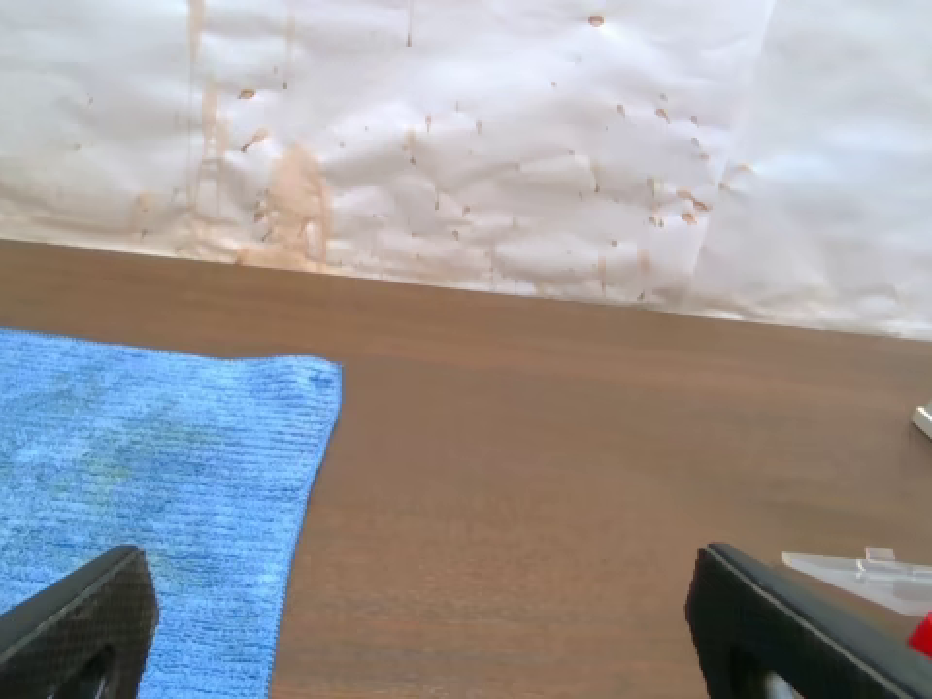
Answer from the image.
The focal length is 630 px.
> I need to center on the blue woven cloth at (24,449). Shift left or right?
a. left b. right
a. left
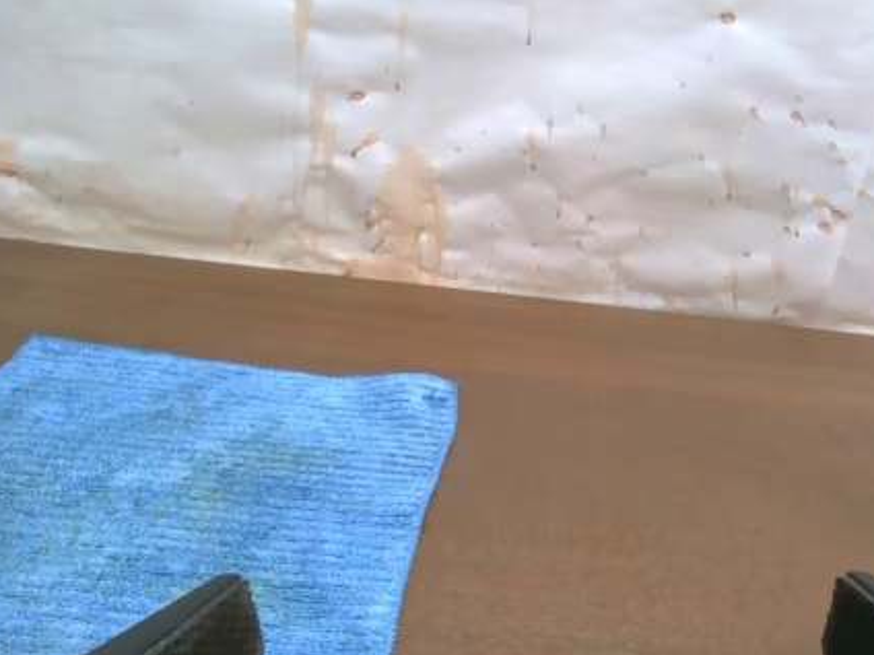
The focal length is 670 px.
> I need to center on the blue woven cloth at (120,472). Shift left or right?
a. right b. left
b. left
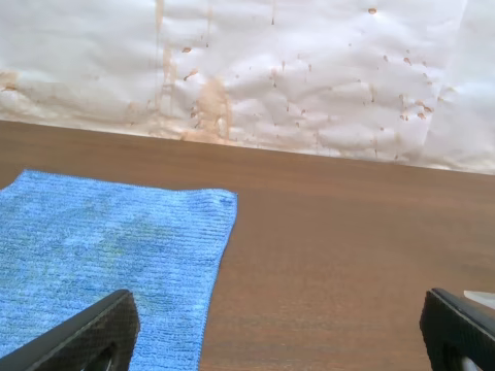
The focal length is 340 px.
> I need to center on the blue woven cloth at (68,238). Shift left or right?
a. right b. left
b. left
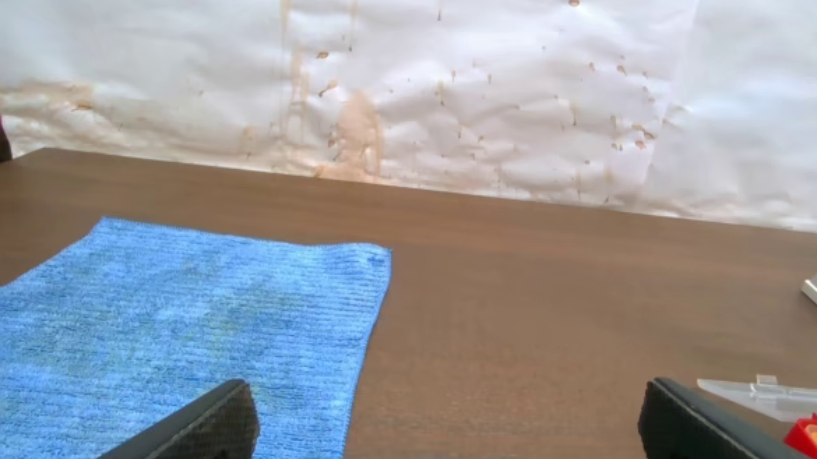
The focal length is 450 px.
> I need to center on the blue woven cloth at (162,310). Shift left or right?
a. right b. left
b. left
